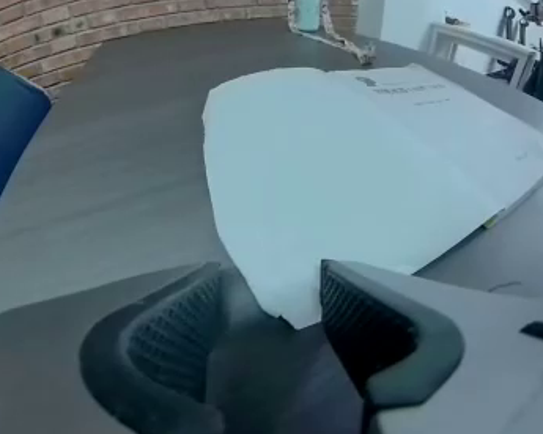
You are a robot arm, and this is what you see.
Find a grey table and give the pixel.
(103, 159)
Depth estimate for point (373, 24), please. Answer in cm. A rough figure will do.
103 cm
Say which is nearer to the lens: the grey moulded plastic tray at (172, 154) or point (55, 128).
I can't see the grey moulded plastic tray here.
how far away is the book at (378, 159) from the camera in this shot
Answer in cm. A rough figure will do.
18 cm
